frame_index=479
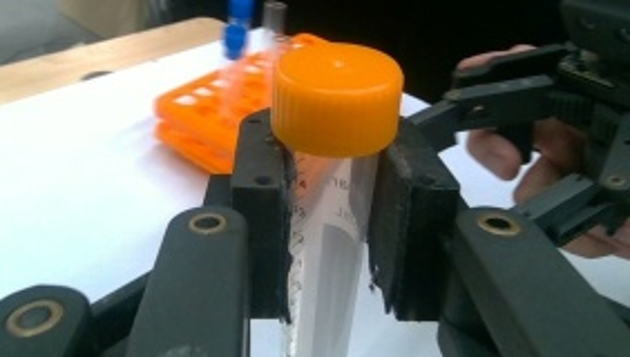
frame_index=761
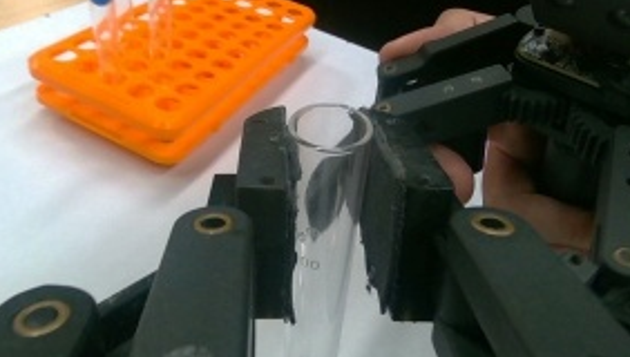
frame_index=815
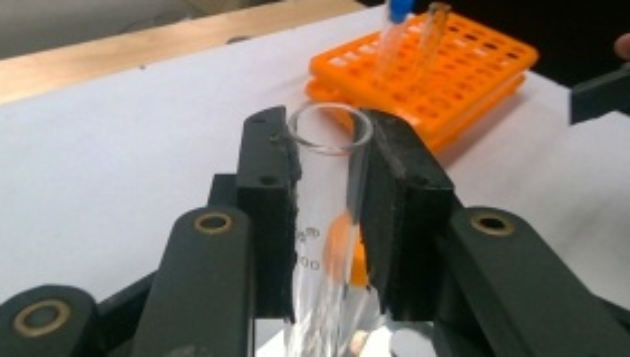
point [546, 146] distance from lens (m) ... 0.467
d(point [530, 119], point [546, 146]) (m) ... 0.044
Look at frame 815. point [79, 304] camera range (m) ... 0.059
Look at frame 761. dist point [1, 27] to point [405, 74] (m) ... 0.445
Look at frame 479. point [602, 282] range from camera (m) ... 0.379
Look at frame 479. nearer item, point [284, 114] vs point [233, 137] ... point [284, 114]
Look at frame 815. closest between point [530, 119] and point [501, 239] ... point [501, 239]
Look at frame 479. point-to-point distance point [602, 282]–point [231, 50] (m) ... 0.316
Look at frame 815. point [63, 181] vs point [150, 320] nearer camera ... point [150, 320]
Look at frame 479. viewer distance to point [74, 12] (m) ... 1.939
